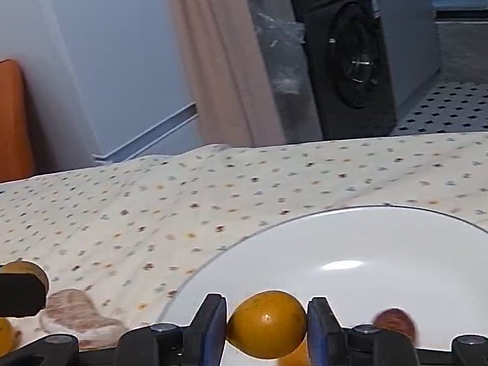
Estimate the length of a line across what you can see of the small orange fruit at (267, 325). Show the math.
Physical span ≈ 1.9 cm
Endpoints: (267, 291), (267, 359)
Span in pixels = 359 - 291 = 68 px
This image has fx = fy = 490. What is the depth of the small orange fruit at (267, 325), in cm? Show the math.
Depth = focal length · physical span / span in pixels = 490 · 1.9 / 68 = 13.7 cm
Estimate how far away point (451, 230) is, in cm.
27.6
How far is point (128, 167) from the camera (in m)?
0.590
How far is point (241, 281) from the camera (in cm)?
30.0
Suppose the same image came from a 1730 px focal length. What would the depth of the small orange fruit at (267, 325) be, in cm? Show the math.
Depth = focal length · physical span / span in pixels = 1730 · 1.9 / 68 = 48.3 cm
